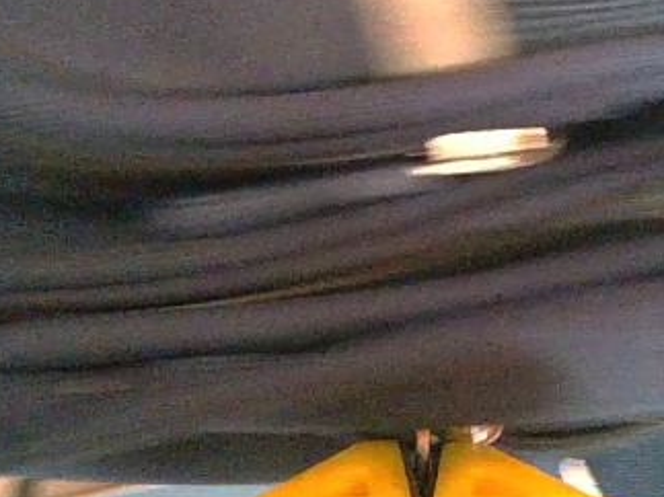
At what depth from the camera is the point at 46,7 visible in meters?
0.142

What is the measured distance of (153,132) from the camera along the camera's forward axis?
0.435ft

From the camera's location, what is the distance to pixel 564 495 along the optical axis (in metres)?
0.077

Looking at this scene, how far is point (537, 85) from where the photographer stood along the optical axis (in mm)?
142

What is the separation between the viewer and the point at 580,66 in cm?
14.3

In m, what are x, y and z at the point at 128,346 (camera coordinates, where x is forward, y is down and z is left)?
(0.126, 0.014, 0.030)

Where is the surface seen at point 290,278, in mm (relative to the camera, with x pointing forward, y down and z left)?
(127, 4, 6)

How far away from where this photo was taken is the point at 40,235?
0.131 m

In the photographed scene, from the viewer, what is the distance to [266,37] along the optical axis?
14.8 cm

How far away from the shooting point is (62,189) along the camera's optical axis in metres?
0.132

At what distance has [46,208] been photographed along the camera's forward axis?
13.3cm
